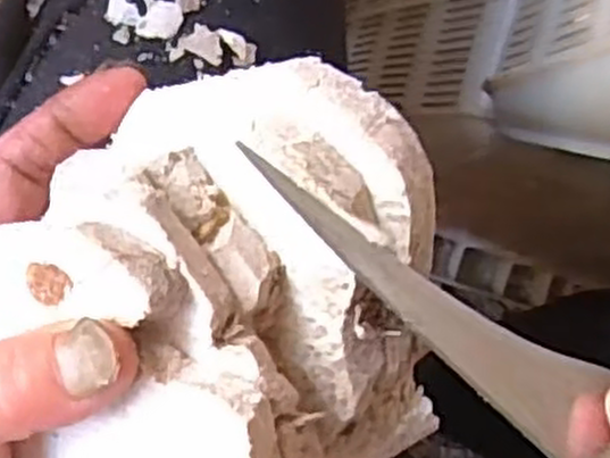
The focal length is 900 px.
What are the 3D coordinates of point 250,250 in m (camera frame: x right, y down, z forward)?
(-0.013, 0.005, 0.209)

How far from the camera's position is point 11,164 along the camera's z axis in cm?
23.2

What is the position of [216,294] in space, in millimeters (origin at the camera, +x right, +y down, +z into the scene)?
(-20, 14, 199)

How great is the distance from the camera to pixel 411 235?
0.21 metres

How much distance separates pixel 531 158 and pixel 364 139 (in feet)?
0.89

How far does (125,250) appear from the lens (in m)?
0.19

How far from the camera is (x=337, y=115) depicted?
20.5 centimetres

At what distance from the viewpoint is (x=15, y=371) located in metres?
0.19

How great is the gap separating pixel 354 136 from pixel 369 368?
58 mm

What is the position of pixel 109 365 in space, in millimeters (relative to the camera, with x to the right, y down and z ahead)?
(-41, 28, 186)

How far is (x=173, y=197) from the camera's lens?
20.5 centimetres

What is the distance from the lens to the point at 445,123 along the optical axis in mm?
474

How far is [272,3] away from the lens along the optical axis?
265mm

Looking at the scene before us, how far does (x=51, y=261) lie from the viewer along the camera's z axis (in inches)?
7.62

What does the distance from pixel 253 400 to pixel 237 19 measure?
0.12m
